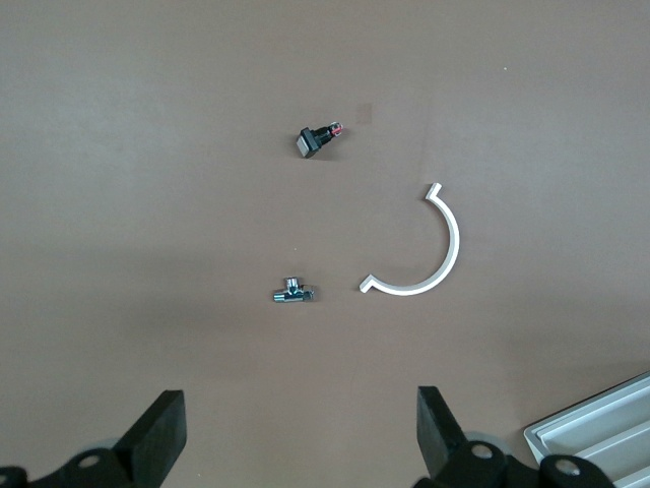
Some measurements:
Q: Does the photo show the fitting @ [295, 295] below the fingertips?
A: no
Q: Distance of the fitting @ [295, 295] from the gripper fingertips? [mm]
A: 433mm
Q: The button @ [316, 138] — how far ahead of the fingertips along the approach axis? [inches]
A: 15.5in
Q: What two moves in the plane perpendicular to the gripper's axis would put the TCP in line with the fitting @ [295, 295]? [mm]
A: left: 40mm, down: 46mm
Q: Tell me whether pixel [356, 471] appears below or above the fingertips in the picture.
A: below
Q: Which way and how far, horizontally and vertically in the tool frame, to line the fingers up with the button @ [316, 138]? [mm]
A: left: 7mm, up: 179mm
